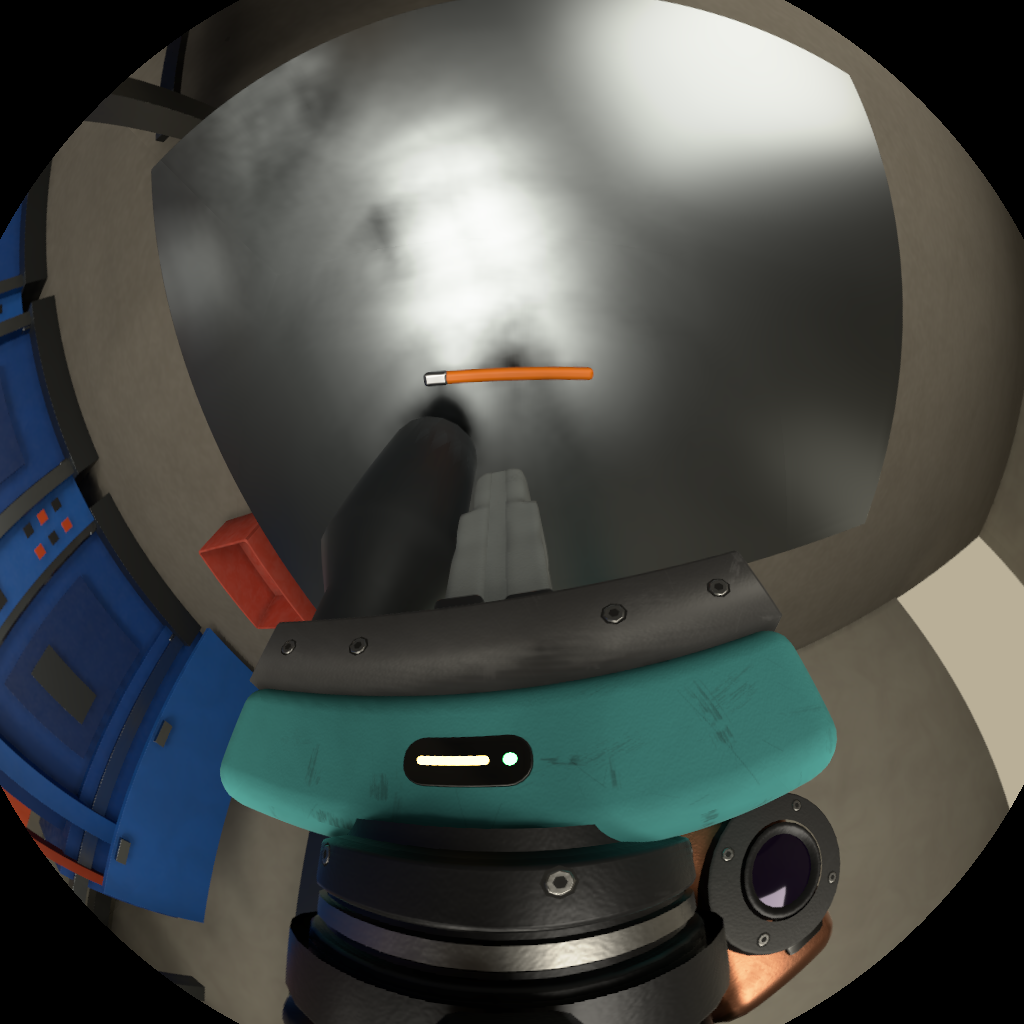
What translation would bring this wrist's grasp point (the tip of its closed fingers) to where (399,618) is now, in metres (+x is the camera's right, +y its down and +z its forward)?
(-0.020, 0.031, -0.084)

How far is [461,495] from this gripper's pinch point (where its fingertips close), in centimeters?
13.0

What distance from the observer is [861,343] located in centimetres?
27.2

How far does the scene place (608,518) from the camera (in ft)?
1.39

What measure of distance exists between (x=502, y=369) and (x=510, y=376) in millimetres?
10

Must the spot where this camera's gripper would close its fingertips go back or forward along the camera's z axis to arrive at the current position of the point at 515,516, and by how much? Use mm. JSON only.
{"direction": "back", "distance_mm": 39}

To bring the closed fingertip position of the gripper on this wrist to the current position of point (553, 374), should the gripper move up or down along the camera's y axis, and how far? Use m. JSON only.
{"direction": "up", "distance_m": 0.123}

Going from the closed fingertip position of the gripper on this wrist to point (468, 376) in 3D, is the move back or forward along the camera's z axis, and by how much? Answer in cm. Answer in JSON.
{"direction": "forward", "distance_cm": 16.5}

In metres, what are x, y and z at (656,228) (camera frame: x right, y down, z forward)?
(0.141, -0.277, 0.242)

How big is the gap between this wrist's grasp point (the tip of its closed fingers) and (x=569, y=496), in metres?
0.26

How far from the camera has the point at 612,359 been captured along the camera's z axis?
1.049 feet

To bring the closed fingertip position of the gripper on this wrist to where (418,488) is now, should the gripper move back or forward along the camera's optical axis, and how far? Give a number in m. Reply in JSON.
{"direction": "forward", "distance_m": 0.079}

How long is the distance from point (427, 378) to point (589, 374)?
15.7 cm

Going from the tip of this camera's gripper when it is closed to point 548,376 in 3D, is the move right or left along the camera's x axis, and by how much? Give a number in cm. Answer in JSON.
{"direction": "right", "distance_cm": 3.8}

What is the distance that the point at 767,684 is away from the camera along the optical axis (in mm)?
37

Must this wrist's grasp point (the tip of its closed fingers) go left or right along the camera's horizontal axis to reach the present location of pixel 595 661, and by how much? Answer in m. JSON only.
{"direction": "right", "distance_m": 0.017}

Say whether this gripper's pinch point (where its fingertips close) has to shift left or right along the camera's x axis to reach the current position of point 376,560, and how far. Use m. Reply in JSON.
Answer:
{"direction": "left", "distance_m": 0.072}

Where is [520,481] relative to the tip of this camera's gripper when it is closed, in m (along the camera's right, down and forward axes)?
(0.007, -0.003, -0.018)

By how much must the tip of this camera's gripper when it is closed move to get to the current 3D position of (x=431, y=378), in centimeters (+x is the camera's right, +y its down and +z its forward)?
(-7.5, -12.0, 16.4)
